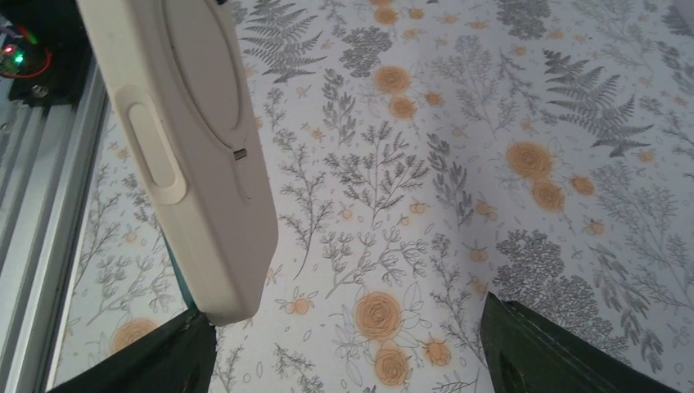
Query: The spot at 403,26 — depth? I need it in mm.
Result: 438mm.
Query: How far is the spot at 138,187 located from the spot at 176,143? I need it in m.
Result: About 0.316m, straight-line.
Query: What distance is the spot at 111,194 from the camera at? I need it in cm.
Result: Depth: 34.5cm.
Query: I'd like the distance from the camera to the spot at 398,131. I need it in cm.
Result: It's 37.4cm away.
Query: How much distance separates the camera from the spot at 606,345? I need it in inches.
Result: The camera is 11.3in from the spot at 606,345.
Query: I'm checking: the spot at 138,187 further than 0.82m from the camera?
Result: No.
